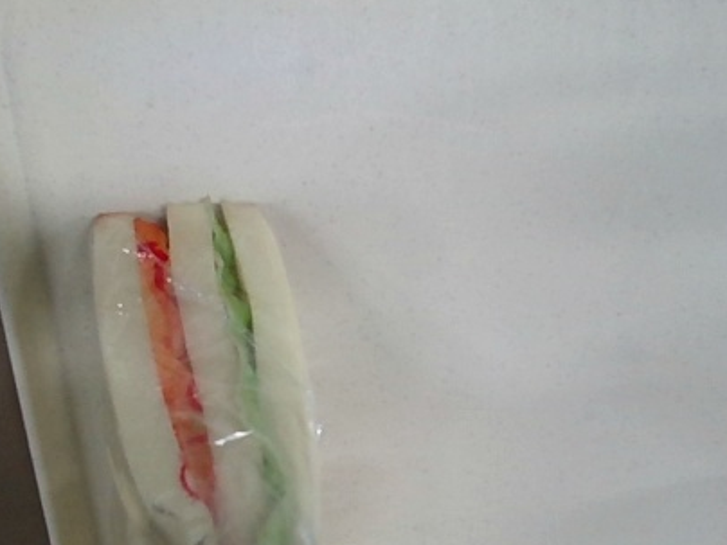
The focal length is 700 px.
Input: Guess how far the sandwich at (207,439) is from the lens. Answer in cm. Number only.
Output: 14
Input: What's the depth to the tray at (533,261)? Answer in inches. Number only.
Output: 9
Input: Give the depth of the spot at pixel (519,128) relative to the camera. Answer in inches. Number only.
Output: 9
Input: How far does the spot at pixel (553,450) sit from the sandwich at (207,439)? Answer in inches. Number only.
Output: 6
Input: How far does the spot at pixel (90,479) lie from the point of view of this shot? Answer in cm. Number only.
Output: 21
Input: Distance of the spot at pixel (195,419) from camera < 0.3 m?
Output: Yes
